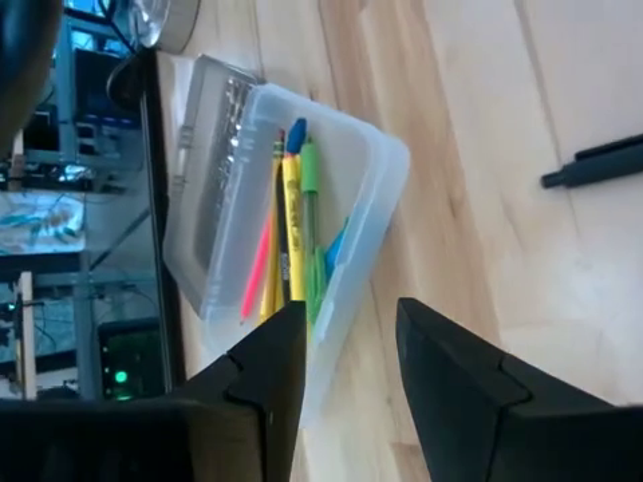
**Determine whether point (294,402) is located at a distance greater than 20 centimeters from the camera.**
No.

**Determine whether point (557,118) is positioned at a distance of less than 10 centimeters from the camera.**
No.

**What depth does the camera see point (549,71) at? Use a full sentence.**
The camera's distance to point (549,71) comes out to 18 centimeters.

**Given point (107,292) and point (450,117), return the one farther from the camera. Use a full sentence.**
Of the pair point (107,292) and point (450,117), the one farther out is point (107,292).

